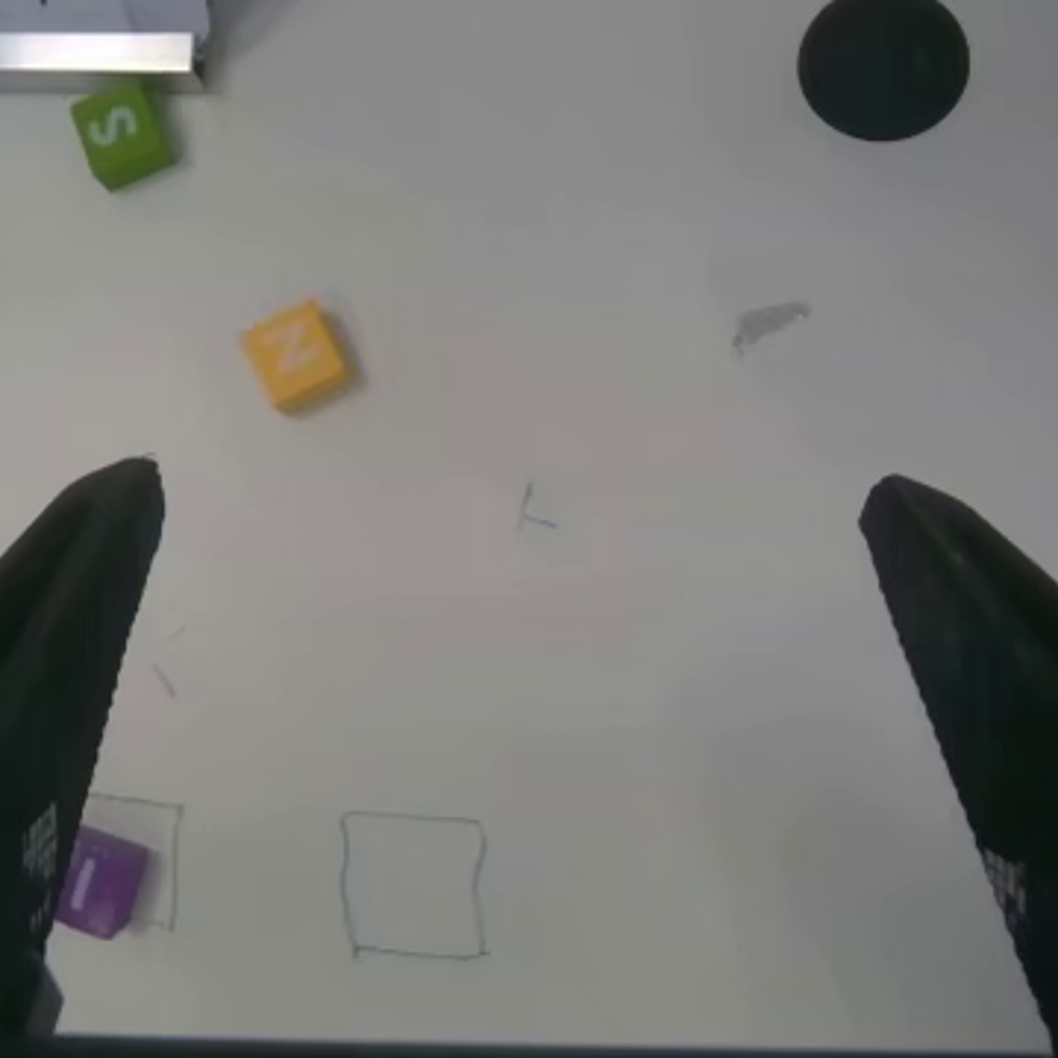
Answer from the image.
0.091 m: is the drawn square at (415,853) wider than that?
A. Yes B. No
B
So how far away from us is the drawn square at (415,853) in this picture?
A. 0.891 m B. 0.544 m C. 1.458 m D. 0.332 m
D
